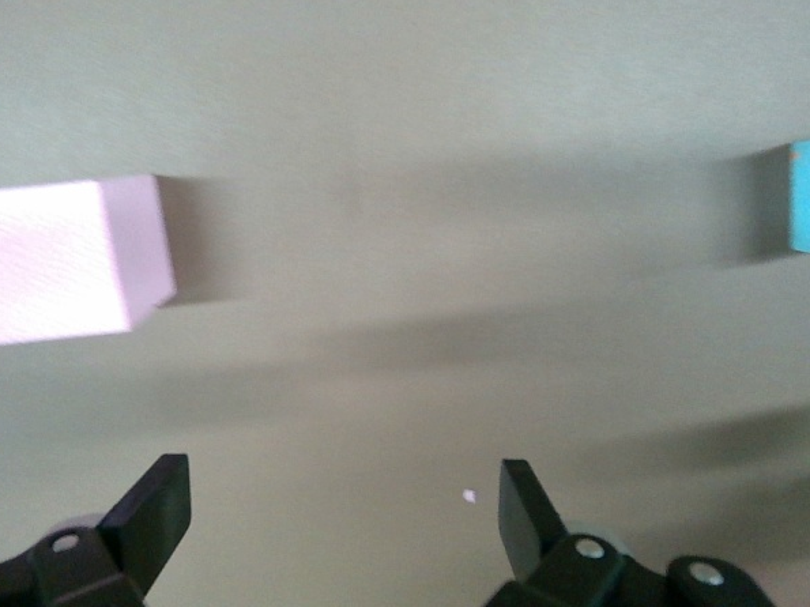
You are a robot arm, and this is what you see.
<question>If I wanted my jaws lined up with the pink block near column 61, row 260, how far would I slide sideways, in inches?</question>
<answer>4.4 in to the left</answer>
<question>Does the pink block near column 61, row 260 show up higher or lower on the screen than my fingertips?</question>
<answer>higher</answer>
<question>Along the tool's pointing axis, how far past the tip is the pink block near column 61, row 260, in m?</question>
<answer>around 0.044 m</answer>
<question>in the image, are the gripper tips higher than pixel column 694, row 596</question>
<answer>yes</answer>
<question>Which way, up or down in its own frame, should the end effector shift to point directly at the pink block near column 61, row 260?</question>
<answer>up</answer>
